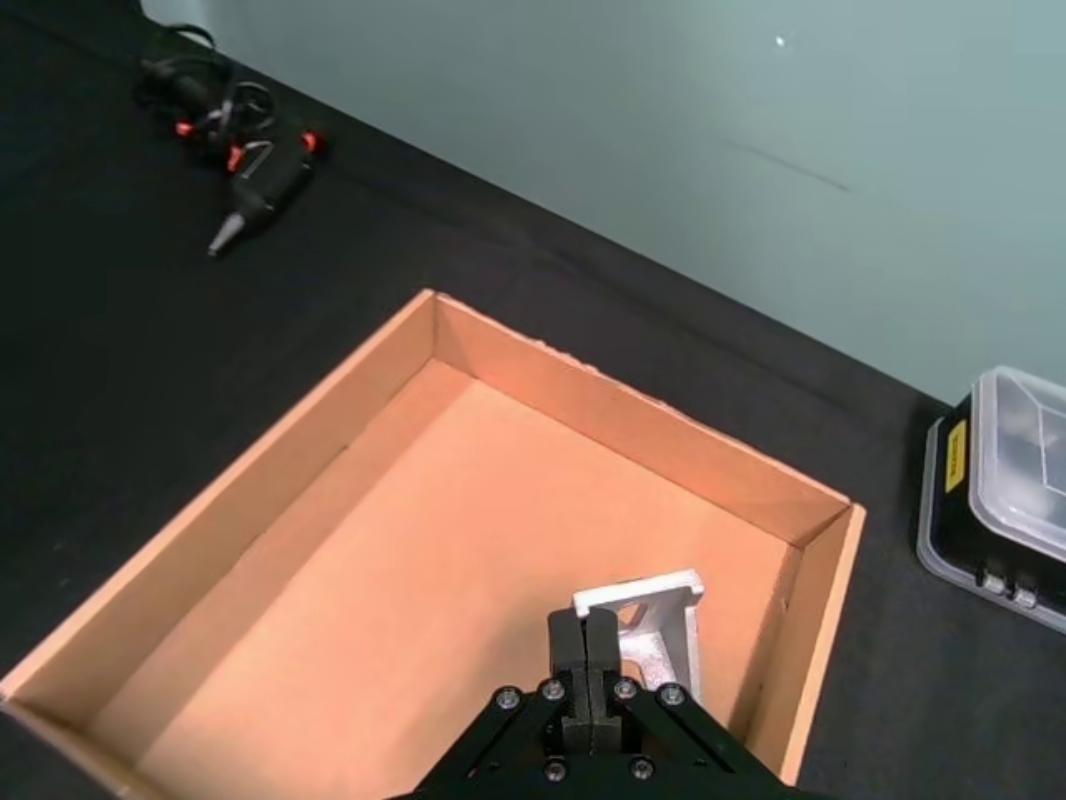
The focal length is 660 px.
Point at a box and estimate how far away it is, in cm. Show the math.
Position in the image: (308, 634)
Edge pixels: (145, 545), (856, 545)
Span in the image = 856 - 145 = 711 px
Real span ≈ 24.0 cm
Distance from the camera = focal length * real span / span in the image = 660 * 24.0 / 711 = 22.3 cm
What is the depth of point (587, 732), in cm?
13.2
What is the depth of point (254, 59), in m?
0.870
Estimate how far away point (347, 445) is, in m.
0.277
